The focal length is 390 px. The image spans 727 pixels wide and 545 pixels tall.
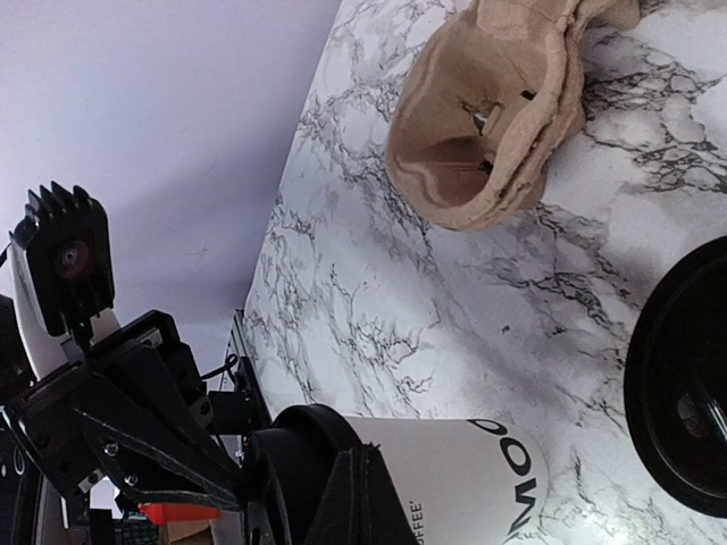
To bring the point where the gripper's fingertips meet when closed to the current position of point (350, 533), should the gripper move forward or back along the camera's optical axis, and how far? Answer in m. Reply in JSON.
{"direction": "back", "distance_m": 0.033}

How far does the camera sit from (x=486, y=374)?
195 mm

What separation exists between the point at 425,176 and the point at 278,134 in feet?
1.501

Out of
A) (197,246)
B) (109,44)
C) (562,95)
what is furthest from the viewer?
(197,246)

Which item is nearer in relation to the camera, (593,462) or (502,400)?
(593,462)

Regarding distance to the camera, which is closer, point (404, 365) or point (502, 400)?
point (502, 400)

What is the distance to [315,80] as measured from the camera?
51.1 centimetres

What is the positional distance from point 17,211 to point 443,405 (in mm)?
647

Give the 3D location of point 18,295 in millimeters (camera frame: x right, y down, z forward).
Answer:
(-133, 10, 116)

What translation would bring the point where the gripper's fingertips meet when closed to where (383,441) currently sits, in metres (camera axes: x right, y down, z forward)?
(0.008, 0.003, 0.022)

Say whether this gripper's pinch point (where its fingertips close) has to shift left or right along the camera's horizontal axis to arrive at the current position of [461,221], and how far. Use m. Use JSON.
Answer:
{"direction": "right", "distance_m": 0.042}

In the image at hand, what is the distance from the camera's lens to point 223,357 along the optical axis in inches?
28.09

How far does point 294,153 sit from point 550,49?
442 mm

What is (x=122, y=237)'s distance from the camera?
54.2cm

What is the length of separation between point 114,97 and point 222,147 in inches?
7.31

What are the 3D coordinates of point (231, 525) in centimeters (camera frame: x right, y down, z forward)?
(-22.4, 46.6, 58.6)

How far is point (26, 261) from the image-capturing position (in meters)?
0.098

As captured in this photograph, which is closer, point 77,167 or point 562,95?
point 562,95

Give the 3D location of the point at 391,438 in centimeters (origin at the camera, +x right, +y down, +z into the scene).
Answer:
(1.2, 5.5, 12.0)

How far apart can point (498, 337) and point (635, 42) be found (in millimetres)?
167

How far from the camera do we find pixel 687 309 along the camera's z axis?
10.1cm

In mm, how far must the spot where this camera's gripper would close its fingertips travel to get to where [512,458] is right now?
81

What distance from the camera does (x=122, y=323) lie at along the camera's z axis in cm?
59.9

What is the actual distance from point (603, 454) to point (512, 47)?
0.181m

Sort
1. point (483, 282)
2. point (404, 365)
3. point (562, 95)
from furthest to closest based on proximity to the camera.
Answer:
point (404, 365) → point (483, 282) → point (562, 95)

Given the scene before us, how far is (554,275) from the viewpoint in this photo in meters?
0.169

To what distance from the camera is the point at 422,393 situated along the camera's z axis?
236 millimetres
